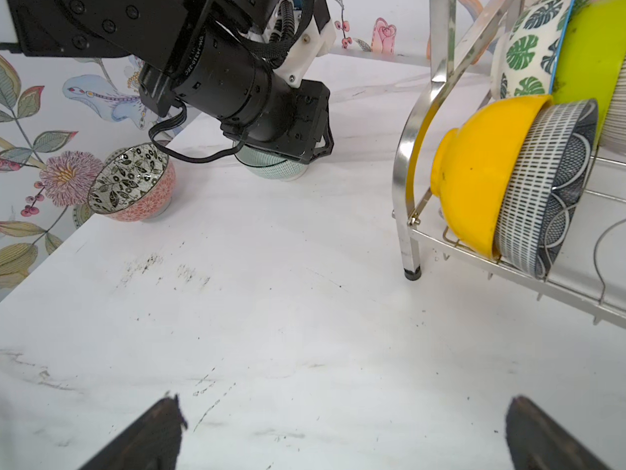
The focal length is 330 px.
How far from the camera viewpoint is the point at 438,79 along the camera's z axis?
0.222m

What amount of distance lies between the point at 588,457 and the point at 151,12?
0.238 meters

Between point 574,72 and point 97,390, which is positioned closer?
point 574,72

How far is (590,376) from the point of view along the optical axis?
23.2 cm

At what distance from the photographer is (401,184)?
229 mm

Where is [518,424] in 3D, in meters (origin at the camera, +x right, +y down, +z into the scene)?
(0.056, 0.048, 0.087)

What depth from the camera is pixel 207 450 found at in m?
0.297

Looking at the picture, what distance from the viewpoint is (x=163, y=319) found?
0.388 m

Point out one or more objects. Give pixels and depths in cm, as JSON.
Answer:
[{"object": "rack", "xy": [440, 22], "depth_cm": 19.3}]

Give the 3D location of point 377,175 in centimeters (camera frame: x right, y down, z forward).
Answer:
(8.1, -6.9, 40.3)

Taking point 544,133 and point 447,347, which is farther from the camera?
point 447,347

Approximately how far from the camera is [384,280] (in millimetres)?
326

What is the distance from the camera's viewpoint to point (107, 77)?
1.835ft

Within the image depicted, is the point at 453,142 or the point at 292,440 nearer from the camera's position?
the point at 453,142

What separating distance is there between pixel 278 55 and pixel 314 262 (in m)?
0.191

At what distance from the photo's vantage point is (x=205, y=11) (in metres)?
0.208

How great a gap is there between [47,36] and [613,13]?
1.114 feet

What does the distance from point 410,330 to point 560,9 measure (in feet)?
0.845
